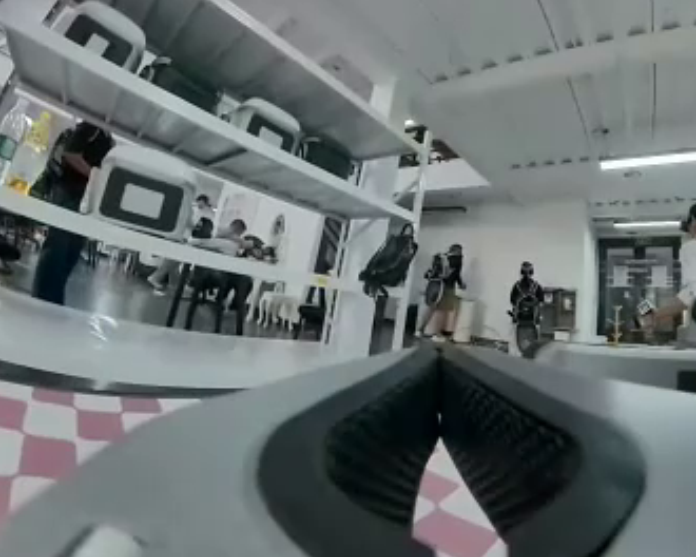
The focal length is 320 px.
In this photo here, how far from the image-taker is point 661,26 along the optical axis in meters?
1.04

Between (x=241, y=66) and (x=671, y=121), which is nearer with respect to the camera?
(x=241, y=66)

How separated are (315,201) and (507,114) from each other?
2442 millimetres

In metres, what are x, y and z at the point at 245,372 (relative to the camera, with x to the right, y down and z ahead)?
(-0.410, 0.377, 1.327)

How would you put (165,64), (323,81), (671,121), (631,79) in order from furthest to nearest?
(671,121)
(631,79)
(323,81)
(165,64)

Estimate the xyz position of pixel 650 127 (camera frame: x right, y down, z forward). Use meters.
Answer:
(3.202, -1.479, 2.141)

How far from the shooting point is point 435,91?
2643 mm

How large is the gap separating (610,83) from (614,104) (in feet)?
1.20

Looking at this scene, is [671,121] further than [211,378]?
Yes

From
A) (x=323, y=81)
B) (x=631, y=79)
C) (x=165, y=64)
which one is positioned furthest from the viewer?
(x=631, y=79)

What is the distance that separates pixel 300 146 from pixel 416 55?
1.72 m

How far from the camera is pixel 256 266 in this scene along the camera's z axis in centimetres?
122.9

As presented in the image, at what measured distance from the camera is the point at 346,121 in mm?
1679

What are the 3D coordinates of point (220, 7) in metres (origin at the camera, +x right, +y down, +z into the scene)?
(-0.563, -0.976, 0.952)

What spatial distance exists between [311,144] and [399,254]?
74.3cm

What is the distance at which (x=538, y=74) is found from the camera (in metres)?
1.92

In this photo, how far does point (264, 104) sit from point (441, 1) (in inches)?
63.08

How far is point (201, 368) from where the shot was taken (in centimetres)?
122.4

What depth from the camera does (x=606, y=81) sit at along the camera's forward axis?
1817 mm

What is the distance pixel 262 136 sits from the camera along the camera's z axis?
1328mm

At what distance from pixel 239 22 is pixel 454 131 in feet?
9.20

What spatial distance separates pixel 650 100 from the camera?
5.844 feet

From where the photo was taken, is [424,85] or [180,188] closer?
[180,188]
